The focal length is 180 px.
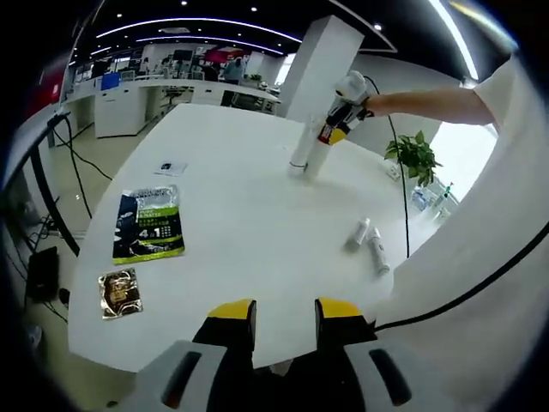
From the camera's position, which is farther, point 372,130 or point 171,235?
point 372,130

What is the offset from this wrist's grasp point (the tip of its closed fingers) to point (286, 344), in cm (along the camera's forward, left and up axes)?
(5.1, -0.7, -9.9)

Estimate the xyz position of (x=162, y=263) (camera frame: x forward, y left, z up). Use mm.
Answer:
(191, 155, -60)

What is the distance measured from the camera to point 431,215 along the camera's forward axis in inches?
32.65

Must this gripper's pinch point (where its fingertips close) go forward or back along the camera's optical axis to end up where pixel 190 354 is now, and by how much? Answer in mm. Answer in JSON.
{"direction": "back", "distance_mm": 75}

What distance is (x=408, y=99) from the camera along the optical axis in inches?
10.99

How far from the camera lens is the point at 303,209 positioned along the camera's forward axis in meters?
0.383

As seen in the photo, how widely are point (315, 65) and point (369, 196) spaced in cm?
257.2

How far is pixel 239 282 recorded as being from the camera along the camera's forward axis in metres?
0.217

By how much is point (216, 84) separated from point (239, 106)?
0.890m

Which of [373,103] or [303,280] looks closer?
[303,280]

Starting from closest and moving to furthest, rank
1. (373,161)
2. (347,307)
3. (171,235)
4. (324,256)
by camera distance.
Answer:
(347,307), (171,235), (324,256), (373,161)

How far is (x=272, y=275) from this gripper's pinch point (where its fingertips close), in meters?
0.122

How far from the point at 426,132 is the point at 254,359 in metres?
2.932

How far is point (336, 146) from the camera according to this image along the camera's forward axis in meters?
0.980

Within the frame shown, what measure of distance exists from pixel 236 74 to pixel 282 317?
14.220ft

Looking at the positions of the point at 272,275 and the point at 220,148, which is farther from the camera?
the point at 220,148

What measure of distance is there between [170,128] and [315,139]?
48.0 cm

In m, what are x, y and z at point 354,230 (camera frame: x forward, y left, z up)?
(0.394, -0.165, -0.030)

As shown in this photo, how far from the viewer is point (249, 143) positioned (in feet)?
1.814

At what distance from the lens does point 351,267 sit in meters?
0.305

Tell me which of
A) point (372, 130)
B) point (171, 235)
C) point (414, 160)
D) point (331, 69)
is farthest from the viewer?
point (372, 130)

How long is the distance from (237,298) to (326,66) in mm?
3057

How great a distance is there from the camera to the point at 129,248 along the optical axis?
179mm

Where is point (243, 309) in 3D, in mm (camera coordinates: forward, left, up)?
(94, 23, -53)

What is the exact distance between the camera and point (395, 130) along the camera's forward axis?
218.8cm

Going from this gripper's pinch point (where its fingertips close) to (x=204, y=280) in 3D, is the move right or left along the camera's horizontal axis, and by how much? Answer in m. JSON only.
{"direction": "left", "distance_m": 0.095}
